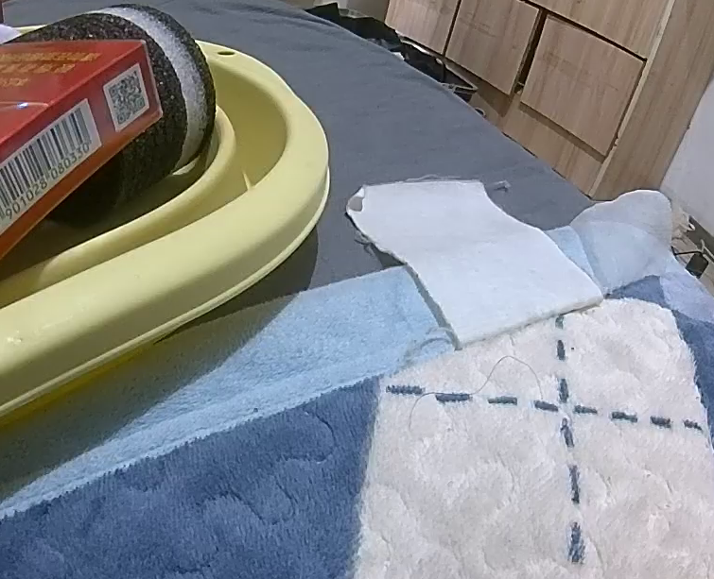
Operator: How far into the scene is the surface at (140, 83), counting from the camera, in m? No need to be exact.
Robot: 0.15
Operator: I want to know how far the surface at (704, 540) is from the camera. (in m) No need to be exact.
Robot: 0.12
Operator: Which is closer to where the photo was taken from, the surface at (294, 302) or the surface at (36, 210)?
Robot: surface at (36, 210)
Operator: Compute the depth of the surface at (439, 385) in camera coordinates. (in m) No need to be exact.
Robot: 0.14
Operator: closer to camera: the surface at (201, 92) or the surface at (311, 454)?
Robot: surface at (311, 454)
